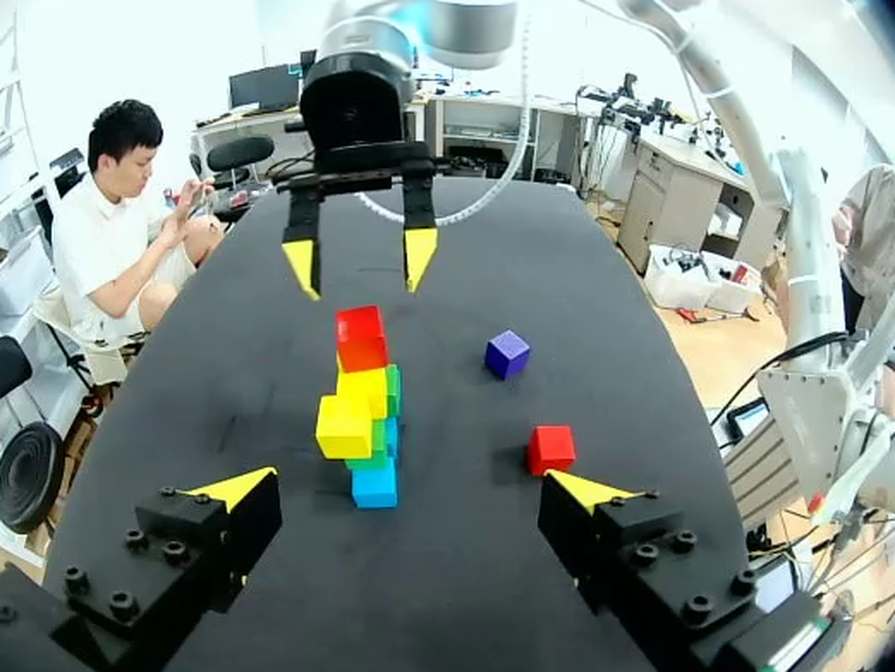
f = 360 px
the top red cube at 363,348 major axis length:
0.041 metres.
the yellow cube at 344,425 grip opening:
0.034 metres.
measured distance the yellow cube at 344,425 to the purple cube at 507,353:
0.181 metres.
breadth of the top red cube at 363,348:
0.029 metres.
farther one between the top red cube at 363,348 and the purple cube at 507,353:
The purple cube.
